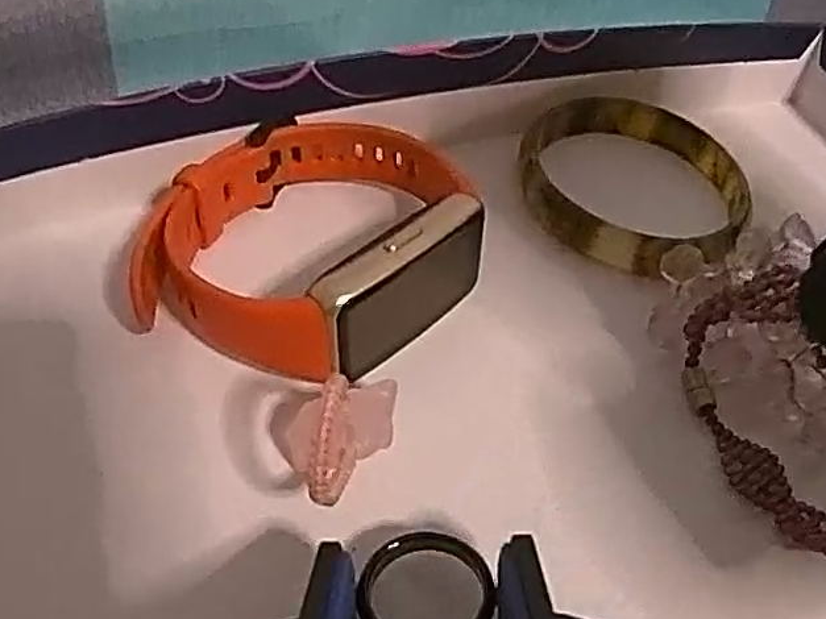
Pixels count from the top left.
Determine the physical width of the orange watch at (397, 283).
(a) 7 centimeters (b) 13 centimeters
(a) 7 centimeters
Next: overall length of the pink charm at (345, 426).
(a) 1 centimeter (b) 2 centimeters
(b) 2 centimeters
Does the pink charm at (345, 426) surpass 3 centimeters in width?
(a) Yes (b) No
(b) No
